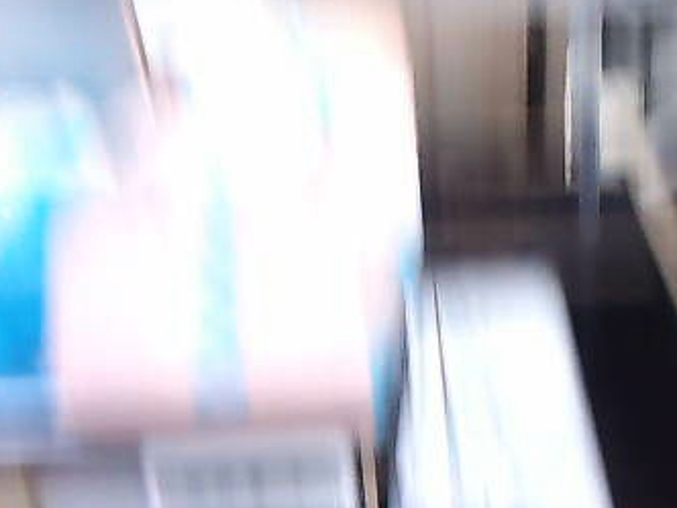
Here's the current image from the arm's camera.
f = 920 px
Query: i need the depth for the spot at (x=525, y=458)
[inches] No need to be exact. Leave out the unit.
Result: 13
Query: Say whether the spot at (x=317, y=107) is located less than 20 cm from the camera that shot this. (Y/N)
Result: N.
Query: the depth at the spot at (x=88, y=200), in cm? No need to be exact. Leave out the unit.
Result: 38
